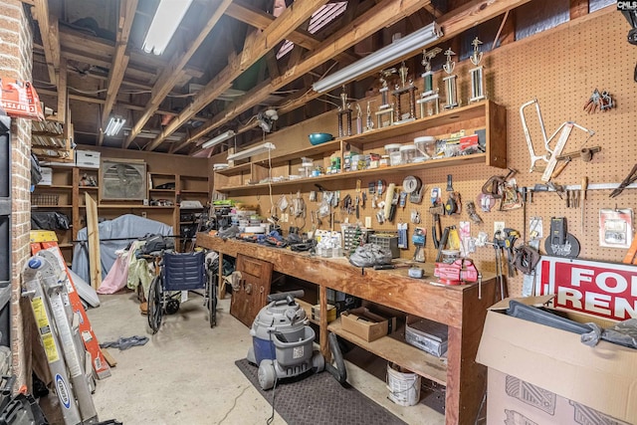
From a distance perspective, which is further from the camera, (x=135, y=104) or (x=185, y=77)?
(x=135, y=104)

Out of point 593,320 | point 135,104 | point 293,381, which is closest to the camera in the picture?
point 593,320

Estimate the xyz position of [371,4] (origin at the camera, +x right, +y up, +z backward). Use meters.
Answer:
(0.39, 1.53, -2.34)

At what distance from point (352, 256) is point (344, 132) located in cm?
133

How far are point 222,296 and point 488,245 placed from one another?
3404mm

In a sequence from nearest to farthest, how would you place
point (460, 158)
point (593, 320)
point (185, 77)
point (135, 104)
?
point (593, 320) → point (460, 158) → point (185, 77) → point (135, 104)

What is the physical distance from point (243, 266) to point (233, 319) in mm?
627

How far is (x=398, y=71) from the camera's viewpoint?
8.19 feet

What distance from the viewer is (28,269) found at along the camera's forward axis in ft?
6.53

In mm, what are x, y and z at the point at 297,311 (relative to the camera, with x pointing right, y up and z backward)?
(-158, -728, -2346)

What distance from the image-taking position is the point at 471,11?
1.76 metres

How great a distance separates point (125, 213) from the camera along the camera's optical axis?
6.12 m

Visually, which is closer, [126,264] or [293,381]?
[293,381]

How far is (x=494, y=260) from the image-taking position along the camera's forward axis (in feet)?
6.61

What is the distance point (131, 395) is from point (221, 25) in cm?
315

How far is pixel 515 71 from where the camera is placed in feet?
6.33

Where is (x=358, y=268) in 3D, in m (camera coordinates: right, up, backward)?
(0.28, -0.38, -2.17)

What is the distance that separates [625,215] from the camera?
5.04 feet

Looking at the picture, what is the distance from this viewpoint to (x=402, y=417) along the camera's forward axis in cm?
194

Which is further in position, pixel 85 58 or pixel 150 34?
pixel 85 58

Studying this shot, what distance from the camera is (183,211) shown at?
6688 mm

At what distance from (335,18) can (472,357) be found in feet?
8.68

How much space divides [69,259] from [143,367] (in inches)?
167
